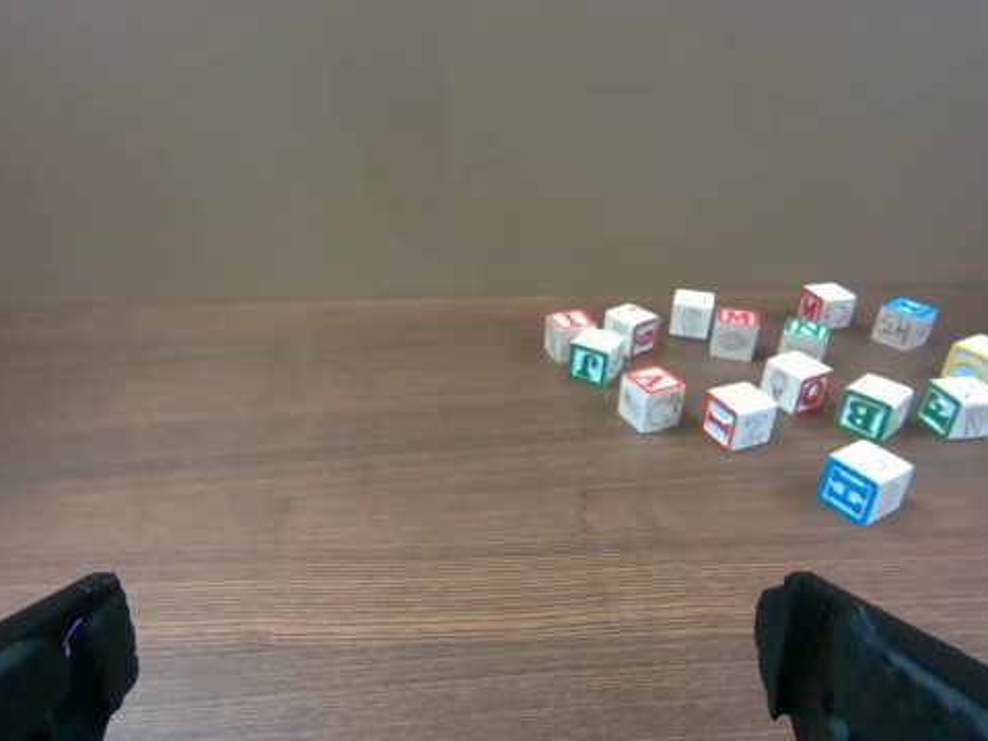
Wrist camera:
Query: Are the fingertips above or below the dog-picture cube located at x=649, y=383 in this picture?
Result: below
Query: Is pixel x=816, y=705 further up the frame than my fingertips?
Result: no
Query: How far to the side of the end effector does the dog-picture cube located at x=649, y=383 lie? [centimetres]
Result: right by 12.4 cm
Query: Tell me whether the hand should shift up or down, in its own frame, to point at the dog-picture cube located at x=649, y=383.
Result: down
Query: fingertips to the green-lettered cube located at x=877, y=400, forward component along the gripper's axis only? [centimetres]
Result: approx. 28.9 cm
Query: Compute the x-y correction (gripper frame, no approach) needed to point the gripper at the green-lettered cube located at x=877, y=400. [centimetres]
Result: right by 25.9 cm, then down by 12.2 cm
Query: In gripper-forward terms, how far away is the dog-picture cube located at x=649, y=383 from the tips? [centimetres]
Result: approx. 31.1 cm
